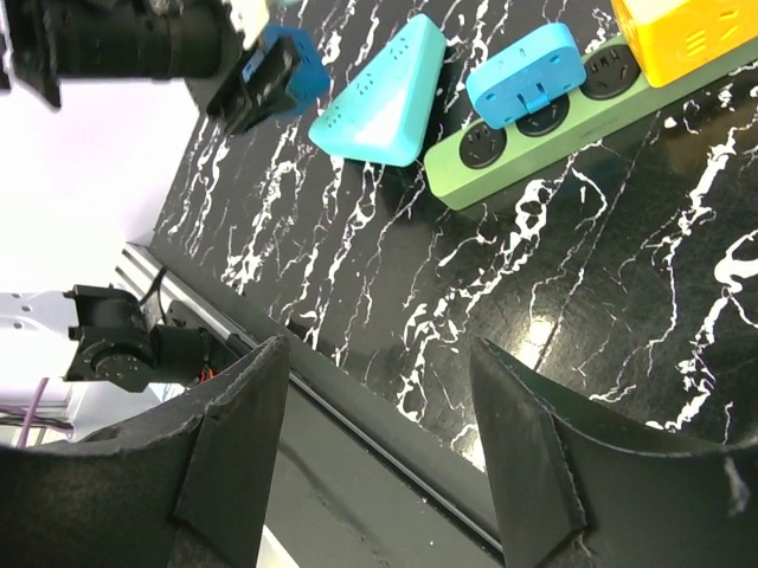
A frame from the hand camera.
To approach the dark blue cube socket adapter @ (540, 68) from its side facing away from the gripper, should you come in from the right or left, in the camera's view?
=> right
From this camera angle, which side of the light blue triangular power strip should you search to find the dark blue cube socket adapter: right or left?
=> right
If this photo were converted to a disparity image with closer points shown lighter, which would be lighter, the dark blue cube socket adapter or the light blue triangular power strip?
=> the dark blue cube socket adapter
